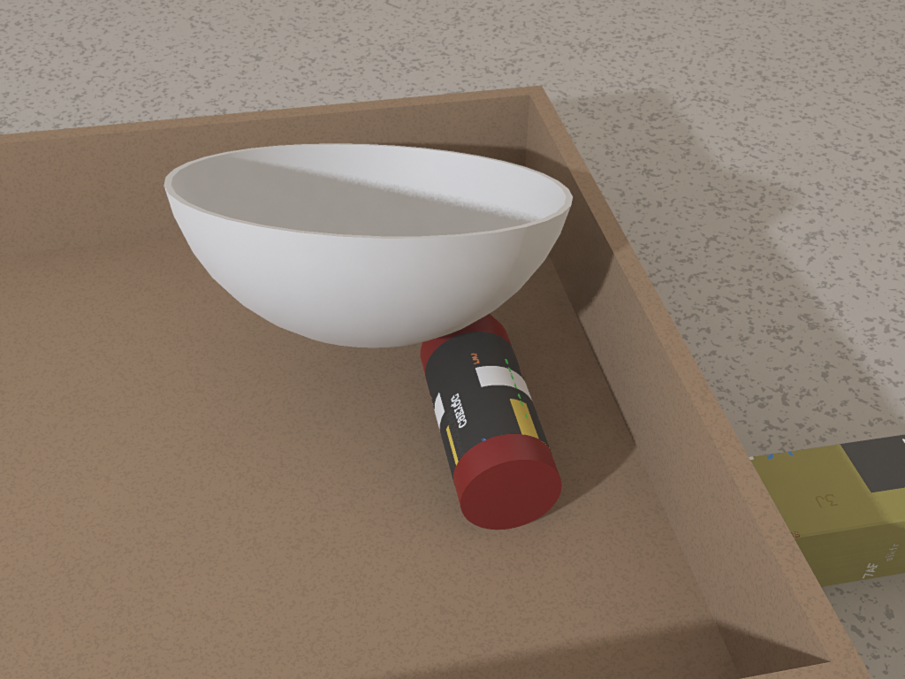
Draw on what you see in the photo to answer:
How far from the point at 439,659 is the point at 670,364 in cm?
15.4

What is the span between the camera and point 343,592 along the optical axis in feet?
1.45

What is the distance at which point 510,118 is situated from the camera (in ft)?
2.05

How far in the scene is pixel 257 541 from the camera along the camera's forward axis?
461 millimetres

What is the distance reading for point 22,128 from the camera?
731 mm

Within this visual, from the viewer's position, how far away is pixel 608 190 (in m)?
0.68

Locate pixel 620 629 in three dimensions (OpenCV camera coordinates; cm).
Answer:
(6.8, 11.8, 42.9)

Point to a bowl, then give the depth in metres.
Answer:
(363,269), 0.404 metres

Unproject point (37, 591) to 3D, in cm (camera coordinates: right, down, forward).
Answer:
(-17.3, 10.5, 44.1)

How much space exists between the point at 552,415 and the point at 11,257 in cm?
33.0

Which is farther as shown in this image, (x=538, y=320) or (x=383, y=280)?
(x=538, y=320)

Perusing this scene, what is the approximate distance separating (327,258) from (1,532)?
0.654 feet

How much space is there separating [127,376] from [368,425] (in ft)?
0.42

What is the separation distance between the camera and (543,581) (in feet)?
1.47

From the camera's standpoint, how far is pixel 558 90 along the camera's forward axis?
0.78m

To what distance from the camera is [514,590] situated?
0.44m

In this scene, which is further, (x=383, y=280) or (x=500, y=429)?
(x=500, y=429)

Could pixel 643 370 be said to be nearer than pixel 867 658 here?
No
